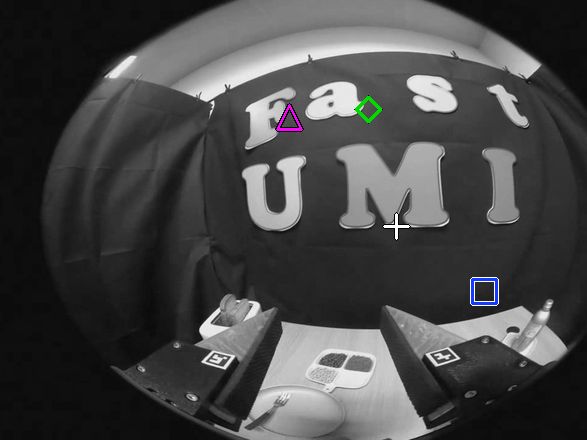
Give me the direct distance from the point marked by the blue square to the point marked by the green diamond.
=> About 0.902 meters
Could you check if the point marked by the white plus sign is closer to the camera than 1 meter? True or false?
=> True
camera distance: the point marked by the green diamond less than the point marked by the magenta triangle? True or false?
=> True
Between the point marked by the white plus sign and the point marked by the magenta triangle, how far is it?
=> About 0.667 meters
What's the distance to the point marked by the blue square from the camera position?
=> About 0.427 meters
